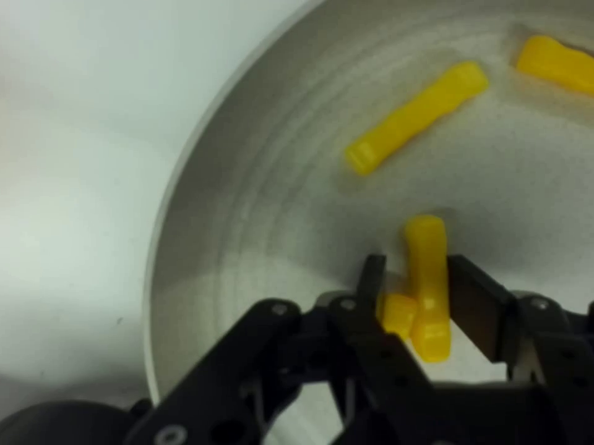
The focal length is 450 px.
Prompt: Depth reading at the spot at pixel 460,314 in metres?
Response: 0.160

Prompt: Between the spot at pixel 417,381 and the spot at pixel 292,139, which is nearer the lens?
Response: spot at pixel 417,381

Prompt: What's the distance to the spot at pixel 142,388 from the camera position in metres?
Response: 0.189

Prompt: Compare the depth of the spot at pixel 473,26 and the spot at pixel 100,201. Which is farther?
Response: spot at pixel 100,201

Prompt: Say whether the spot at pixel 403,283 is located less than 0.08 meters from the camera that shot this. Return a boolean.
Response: false

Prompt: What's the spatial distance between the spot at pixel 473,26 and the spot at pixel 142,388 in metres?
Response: 0.186

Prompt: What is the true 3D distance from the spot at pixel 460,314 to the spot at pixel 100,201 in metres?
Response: 0.139

